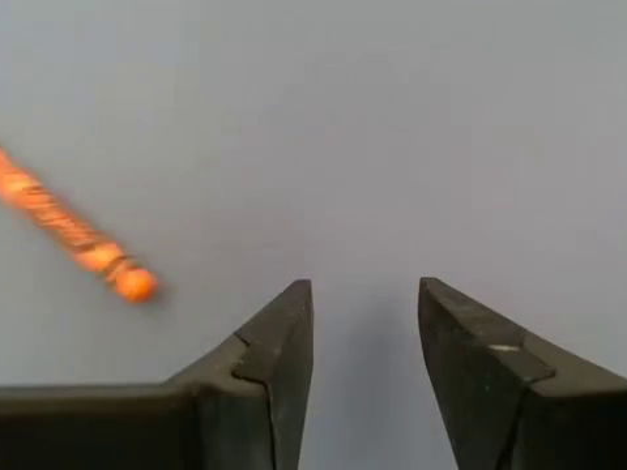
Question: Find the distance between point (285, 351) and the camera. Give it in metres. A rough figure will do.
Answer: approx. 0.07 metres

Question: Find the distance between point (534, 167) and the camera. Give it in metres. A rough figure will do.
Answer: approx. 0.14 metres

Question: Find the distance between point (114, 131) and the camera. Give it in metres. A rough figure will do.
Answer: approx. 0.14 metres

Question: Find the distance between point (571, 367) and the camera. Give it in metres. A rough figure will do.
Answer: approx. 0.06 metres

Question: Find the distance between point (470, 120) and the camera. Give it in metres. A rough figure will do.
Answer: approx. 0.14 metres

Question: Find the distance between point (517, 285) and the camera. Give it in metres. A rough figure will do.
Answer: approx. 0.13 metres

